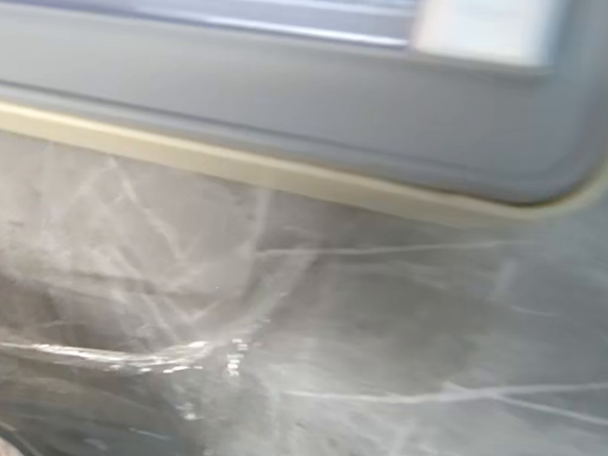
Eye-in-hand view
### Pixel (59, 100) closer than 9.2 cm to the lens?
No.

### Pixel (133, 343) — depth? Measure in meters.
Approx. 0.174 m.

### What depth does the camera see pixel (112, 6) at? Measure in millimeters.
Approx. 116 mm.

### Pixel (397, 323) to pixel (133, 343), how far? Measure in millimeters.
Approx. 81 mm.

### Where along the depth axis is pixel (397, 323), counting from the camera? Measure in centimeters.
Approx. 16.8 cm.

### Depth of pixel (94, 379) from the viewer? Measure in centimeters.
Approx. 17.5 cm.

